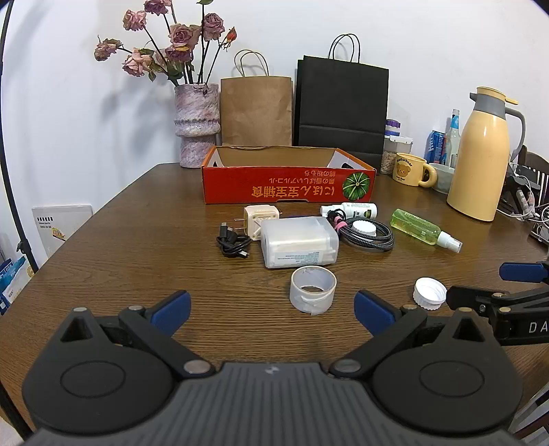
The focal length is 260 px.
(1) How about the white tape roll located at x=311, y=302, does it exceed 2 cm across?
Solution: Yes
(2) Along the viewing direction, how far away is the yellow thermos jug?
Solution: I'd say 40.4 cm.
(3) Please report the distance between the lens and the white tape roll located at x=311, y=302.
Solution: I'd estimate 22.7 cm.
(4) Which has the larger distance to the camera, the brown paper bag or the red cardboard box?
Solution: It would be the brown paper bag.
